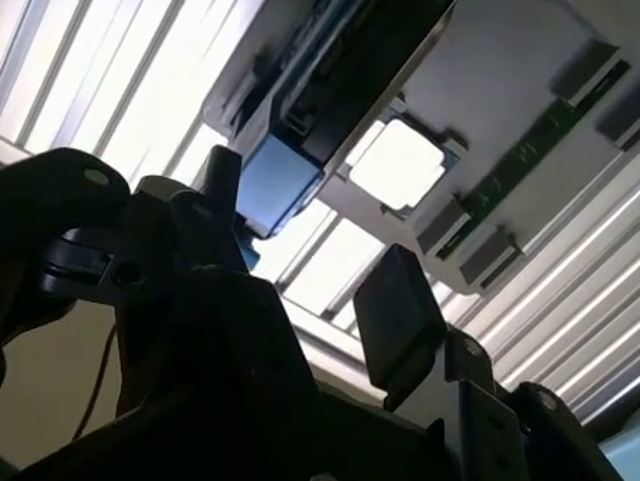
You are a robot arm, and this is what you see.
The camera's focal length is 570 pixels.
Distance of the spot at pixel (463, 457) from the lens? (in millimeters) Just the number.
83

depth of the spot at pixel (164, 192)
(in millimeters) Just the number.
116

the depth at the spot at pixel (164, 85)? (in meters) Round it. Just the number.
0.31

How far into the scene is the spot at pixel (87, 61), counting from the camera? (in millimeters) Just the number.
297

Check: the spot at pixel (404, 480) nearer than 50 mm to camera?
nope

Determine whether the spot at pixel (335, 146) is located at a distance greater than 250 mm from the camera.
nope

